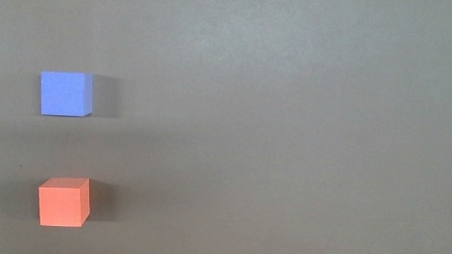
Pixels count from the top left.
Q: In the real world, how wide is the orange block at (63,196)? Answer in metres.
A: 0.071
Q: Would a 0.03 m slot accommodate the blue block at (65,90) widthwise? Yes or no?
A: no
